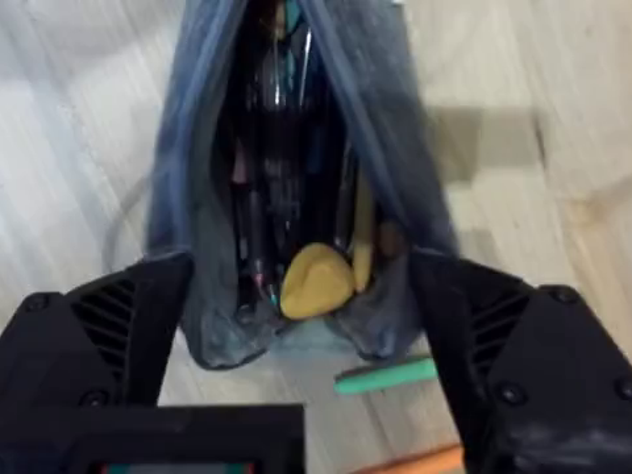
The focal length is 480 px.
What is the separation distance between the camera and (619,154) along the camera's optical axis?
26.0cm

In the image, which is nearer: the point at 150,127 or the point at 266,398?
the point at 150,127

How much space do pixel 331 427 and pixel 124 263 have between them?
0.16 m

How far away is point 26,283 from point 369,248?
0.668ft

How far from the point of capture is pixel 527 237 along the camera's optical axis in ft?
0.89

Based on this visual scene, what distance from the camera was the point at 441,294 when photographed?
0.16m

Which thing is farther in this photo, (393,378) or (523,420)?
(393,378)

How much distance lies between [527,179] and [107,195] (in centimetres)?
23.1

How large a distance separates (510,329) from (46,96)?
0.827ft

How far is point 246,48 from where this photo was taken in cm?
21.2

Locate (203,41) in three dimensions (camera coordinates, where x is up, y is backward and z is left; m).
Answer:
(0.068, -0.164, 0.039)

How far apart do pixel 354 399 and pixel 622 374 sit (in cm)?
20.4

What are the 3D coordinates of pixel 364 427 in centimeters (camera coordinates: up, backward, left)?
(-11.9, -30.4, -3.0)

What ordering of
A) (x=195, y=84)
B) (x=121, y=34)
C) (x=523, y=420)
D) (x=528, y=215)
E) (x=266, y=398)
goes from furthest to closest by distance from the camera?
(x=266, y=398) > (x=528, y=215) > (x=121, y=34) > (x=195, y=84) > (x=523, y=420)

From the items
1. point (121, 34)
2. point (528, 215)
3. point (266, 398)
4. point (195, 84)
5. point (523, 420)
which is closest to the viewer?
point (523, 420)

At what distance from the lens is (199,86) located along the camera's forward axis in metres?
0.17

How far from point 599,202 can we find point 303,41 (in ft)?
0.59

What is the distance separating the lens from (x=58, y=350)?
0.12 meters

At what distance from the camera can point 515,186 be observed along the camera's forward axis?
0.26 meters

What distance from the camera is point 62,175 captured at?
0.866 feet

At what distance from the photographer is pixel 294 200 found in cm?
23.5

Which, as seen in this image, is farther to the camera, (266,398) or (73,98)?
(266,398)

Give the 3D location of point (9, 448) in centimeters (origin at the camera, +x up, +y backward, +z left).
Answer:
(-4.2, -9.4, 6.1)
